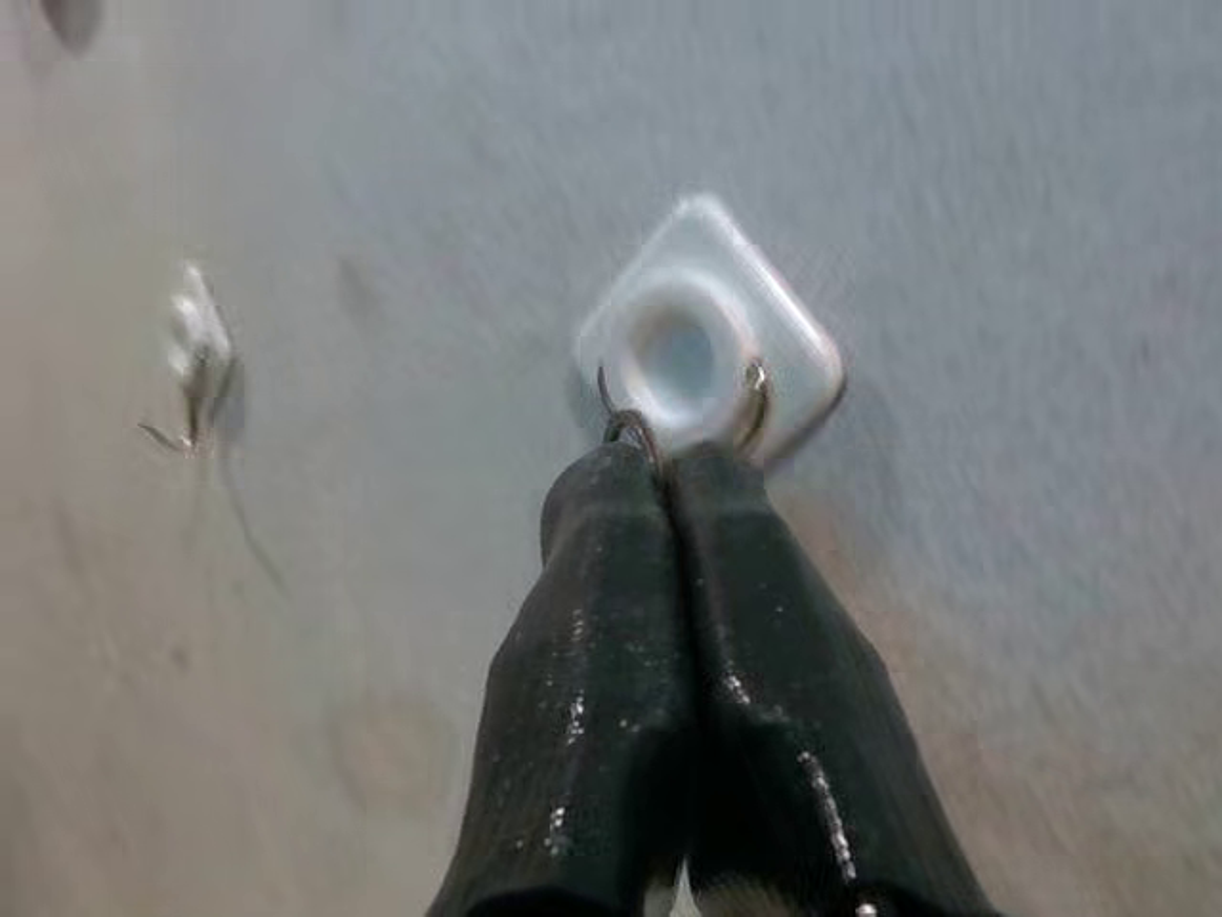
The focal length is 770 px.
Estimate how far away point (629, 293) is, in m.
0.14
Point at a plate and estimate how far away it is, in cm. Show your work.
Location: (709, 335)
Endpoints: (652, 430), (779, 275)
Apparent span = sqrt((779 - 652)^2 + (430 - 275)^2) = 200 px
Physical span ≈ 3.3 cm
Distance from the camera = focal length * physical span / apparent span = 770 * 3.3 / 200 = 12.7 cm
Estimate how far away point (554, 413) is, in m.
0.16
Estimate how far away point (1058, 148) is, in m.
0.09
